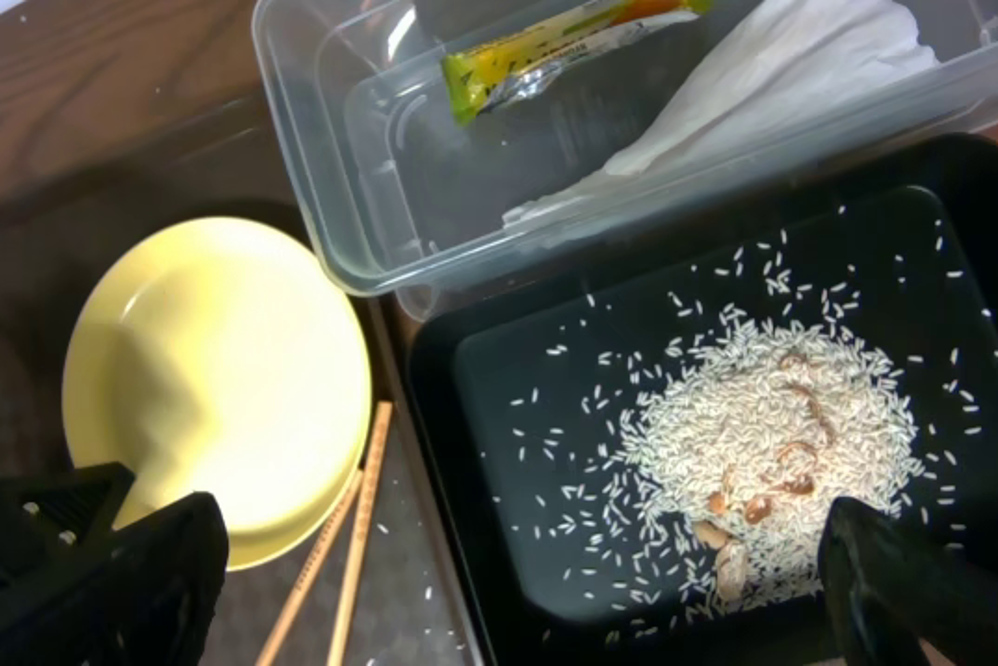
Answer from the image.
Q: how much the gripper must go left-right, up-down and front-back for touching the wooden chopstick at column 344, row 612?
A: left 9 centimetres, down 20 centimetres and forward 15 centimetres
Q: Distance, please: fingertips to the tray at column 948, row 192.
A: 28 centimetres
